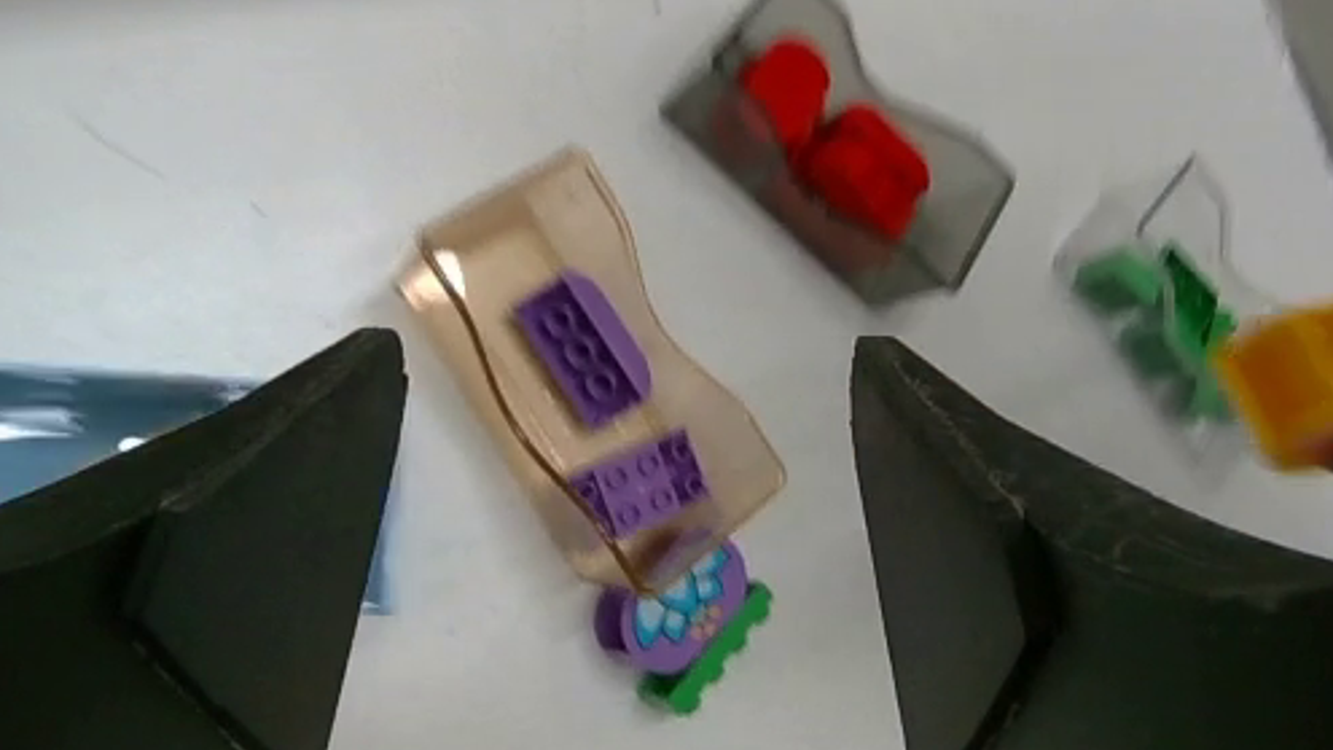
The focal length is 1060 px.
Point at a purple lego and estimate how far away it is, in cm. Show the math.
Pixel: (568, 323)
Edges: (545, 287), (625, 408)
Size in the image = sqrt((625 - 545)^2 + (408 - 287)^2) = 145 px
Physical size ≈ 6.3 cm
Depth = focal length * physical size / size in the image = 1060 * 6.3 / 145 = 46.1 cm
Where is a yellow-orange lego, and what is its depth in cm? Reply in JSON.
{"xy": [1315, 377], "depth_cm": 27.0}
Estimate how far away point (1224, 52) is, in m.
0.749
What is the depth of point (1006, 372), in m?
0.581
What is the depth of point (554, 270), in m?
0.481
